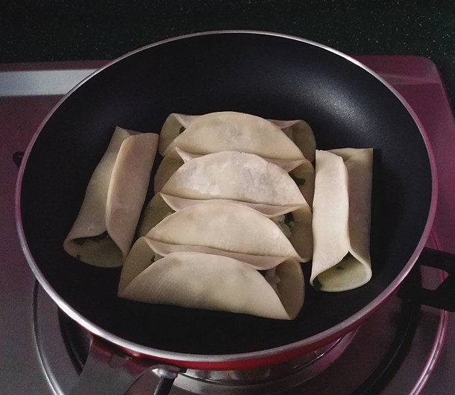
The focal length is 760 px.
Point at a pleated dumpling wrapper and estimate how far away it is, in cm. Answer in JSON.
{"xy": [212, 282], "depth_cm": 41.5}
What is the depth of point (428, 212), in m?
0.413
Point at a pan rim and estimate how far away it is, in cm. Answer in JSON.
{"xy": [241, 355], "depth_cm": 36.3}
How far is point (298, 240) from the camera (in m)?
0.455
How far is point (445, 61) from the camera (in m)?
0.592
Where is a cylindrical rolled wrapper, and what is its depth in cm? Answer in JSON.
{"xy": [113, 201], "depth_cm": 45.2}
